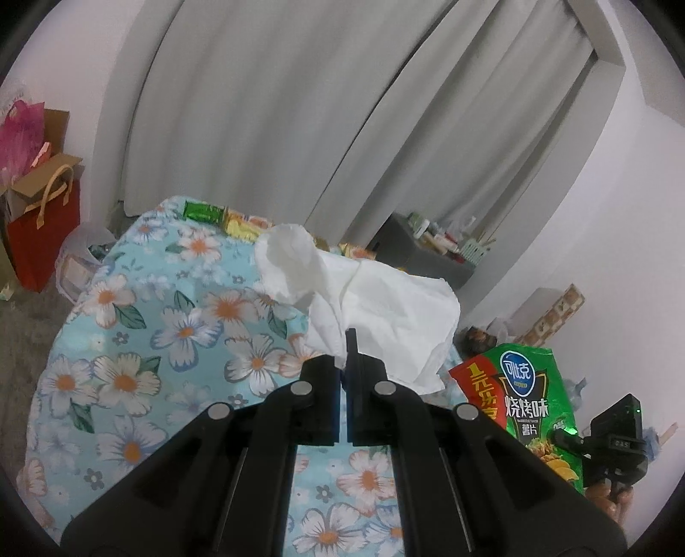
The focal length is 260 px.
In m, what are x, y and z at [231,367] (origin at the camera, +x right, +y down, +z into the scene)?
(-0.108, 0.091, 0.225)

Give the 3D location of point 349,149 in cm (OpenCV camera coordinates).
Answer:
(2.5, -52.2, 102.7)

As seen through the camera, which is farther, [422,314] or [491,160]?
[491,160]

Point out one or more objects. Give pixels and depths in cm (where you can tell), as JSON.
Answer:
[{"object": "flat green foil chip bag", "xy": [531, 403], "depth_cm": 19.7}, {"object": "crumpled white paper tissue", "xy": [377, 300], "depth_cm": 15.1}, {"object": "red paper gift bag", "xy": [43, 231]}, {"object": "light-blue floral tablecloth", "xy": [180, 342], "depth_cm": 21.0}]

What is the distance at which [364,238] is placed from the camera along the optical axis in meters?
1.329

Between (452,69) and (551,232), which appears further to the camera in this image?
(551,232)

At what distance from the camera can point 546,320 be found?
1.351 meters

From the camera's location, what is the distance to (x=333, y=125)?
3.034 feet

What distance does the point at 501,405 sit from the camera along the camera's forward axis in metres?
0.196

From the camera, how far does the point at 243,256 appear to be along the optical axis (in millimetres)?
354

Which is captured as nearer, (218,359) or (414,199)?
(218,359)

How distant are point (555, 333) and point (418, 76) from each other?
1.783 m

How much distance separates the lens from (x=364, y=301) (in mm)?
148

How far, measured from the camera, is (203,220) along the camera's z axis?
37.7cm

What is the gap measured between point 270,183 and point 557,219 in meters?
1.602

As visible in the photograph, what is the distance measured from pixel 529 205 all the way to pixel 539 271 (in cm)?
50.0

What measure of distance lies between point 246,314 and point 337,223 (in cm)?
96.2

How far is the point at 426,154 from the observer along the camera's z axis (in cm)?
104.7
